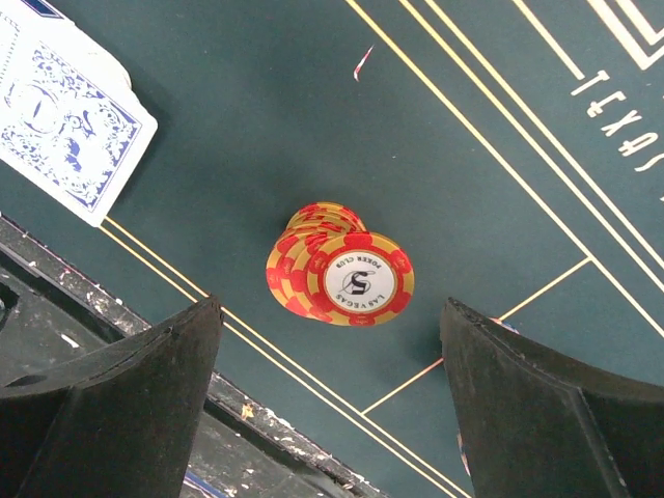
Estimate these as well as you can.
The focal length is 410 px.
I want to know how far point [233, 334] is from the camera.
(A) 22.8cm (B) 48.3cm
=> A
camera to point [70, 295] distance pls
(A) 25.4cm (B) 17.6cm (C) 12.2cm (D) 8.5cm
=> A
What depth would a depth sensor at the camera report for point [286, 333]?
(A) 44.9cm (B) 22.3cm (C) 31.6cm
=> B
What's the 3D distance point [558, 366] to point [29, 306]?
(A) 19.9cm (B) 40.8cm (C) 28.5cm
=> C
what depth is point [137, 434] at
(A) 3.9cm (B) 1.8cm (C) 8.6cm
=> C
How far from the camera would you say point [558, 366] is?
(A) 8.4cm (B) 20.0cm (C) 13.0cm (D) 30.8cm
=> A
